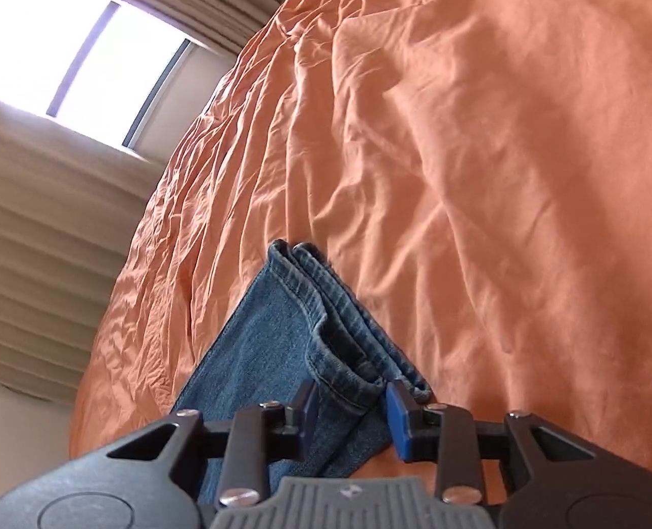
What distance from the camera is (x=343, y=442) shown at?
0.504 ft

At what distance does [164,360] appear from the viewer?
0.437 m

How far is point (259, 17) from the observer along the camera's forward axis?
130.8 centimetres

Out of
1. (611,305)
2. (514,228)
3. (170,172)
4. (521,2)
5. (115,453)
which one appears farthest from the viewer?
(170,172)

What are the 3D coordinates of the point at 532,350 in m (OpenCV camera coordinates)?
(0.077, 0.031, 0.122)

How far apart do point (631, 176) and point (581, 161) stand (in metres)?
0.024

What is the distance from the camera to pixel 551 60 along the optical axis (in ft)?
0.499

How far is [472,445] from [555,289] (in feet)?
0.267

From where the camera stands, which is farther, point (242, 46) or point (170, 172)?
point (242, 46)

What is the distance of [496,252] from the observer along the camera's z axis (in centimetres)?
14.5

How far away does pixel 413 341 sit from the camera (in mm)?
169

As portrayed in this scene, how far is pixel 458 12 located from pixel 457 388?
268 millimetres

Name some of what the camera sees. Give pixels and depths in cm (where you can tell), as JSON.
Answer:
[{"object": "bright window", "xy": [54, 44]}, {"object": "jeans", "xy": [267, 352], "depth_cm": 24.6}]

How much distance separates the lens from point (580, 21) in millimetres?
139

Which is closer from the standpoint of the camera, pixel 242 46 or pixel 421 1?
pixel 421 1

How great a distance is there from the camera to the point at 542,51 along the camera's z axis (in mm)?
158

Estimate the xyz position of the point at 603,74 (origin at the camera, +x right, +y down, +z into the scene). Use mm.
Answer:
(128, -95, 125)

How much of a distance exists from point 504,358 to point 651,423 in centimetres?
6.5
